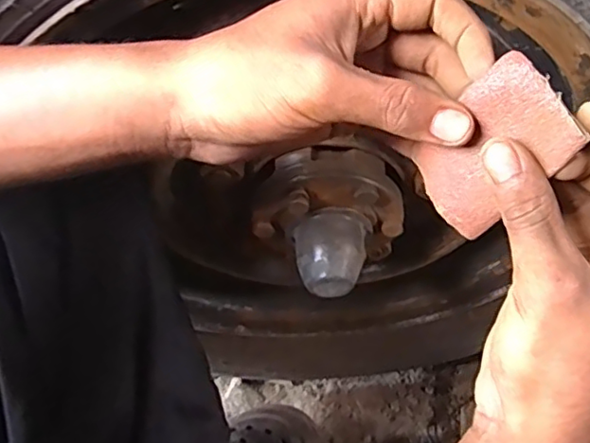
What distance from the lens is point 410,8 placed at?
0.261m

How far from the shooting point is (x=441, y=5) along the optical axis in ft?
0.848

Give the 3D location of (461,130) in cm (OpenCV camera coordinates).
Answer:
(6.9, -3.8, 24.2)

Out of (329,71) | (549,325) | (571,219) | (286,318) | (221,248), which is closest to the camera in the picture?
(549,325)

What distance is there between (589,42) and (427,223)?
0.725 feet

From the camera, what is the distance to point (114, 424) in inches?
18.15

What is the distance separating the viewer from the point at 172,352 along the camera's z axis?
1.681 feet

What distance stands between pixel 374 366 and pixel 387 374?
0.032 m

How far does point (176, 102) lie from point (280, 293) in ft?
1.281

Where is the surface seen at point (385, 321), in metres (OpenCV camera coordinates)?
(0.098, 0.105, 0.646)

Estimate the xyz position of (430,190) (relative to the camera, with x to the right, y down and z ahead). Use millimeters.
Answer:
(61, -14, 269)

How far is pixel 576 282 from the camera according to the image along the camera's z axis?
8.26 inches

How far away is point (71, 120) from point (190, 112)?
0.051 m

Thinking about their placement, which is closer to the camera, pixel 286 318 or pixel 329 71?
pixel 329 71

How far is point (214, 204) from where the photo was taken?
1.655ft

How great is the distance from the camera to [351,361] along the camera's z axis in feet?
2.314

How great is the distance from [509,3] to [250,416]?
51.5 cm

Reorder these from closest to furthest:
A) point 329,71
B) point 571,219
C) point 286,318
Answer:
point 329,71 → point 571,219 → point 286,318

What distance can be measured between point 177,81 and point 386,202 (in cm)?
21.9

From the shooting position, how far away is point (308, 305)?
0.641 metres

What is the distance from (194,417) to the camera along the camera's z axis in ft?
1.838

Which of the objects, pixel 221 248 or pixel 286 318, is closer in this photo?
pixel 221 248
